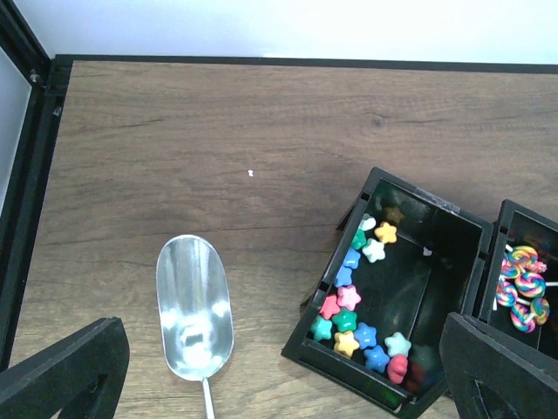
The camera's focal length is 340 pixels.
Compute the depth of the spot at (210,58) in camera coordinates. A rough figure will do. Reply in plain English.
About 46 centimeters from the camera.
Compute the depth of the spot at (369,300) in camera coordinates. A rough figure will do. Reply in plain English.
About 34 centimeters from the camera.
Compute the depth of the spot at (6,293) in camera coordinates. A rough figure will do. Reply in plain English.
About 32 centimeters from the camera.
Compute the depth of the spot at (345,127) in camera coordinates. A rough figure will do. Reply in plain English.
About 43 centimeters from the camera.
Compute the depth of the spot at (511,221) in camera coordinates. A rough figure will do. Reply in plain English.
About 31 centimeters from the camera.
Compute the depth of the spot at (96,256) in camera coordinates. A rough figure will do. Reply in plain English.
About 33 centimeters from the camera.
